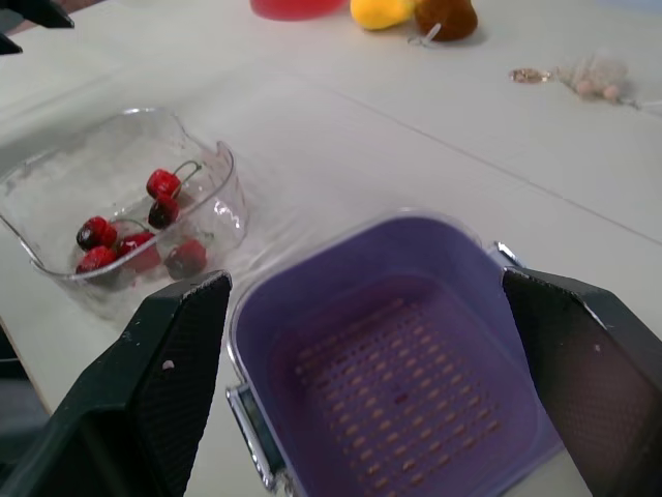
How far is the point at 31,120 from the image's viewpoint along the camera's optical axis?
466 millimetres

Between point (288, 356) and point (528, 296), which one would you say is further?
point (288, 356)

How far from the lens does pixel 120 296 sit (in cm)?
29.9

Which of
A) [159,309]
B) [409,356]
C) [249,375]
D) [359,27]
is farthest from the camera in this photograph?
[359,27]

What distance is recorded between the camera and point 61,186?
383 millimetres

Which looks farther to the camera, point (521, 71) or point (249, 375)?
point (521, 71)

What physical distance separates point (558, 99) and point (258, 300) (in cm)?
37.0

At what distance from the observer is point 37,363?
0.28 m

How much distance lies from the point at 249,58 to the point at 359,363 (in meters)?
0.43

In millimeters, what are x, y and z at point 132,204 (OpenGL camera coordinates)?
(-177, 40, -362)

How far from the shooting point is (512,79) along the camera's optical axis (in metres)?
0.43

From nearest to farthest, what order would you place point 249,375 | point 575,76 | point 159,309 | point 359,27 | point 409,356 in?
point 159,309
point 249,375
point 409,356
point 575,76
point 359,27

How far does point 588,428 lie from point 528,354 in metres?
0.02

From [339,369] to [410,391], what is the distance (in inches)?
1.71

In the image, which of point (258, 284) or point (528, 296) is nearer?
point (528, 296)

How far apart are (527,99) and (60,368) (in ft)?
1.53

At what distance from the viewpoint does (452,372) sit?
239 mm

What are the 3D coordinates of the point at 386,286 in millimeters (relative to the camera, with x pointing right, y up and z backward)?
(36, -24, -268)

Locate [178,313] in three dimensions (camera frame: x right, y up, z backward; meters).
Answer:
(-0.026, -0.011, -0.070)

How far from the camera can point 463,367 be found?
0.24 m

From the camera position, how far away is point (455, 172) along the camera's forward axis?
35.4cm

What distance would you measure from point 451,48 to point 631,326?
501 mm

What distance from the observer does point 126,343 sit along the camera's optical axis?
6.4 centimetres
